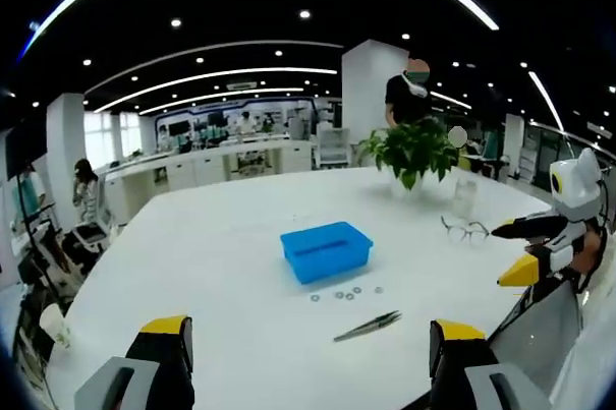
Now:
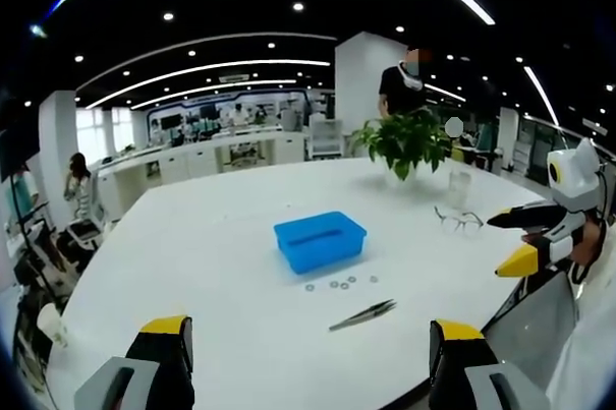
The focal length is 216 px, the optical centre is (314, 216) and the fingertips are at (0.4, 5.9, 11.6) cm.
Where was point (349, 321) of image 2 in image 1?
[354, 332]
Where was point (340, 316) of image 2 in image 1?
[345, 327]
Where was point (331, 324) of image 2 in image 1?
[336, 334]
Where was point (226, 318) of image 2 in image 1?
[230, 325]
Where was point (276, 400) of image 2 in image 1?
[278, 406]
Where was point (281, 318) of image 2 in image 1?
[286, 327]
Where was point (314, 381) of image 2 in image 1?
[317, 388]
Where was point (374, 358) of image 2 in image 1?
[377, 368]
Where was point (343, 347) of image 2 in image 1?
[347, 357]
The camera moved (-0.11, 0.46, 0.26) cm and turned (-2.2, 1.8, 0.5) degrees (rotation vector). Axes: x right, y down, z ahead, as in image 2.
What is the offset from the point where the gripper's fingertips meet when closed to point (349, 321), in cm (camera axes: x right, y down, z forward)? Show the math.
Same point in image 1: (354, 332)
Lens distortion: too large to triangulate
Depth by eye ≈ 30.2 cm
Right of the camera ≈ 5.5 cm
Down from the camera ≈ 16.3 cm
From the fingertips = (right, down, depth) − fingertips = (5.5, 16.3, 30.2) − (0.4, 5.9, 11.6) = (5.1, 10.4, 18.6) cm
Between the fingers? no
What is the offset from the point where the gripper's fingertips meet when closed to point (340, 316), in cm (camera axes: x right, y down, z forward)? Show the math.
Same point in image 1: (345, 327)
Lens distortion: too large to triangulate
Depth by eye ≈ 31.1 cm
Right of the camera ≈ 4.1 cm
Down from the camera ≈ 15.8 cm
From the fingertips = (right, down, depth) − fingertips = (4.1, 15.8, 31.1) − (0.4, 5.9, 11.6) = (3.7, 9.9, 19.5) cm
Between the fingers? no
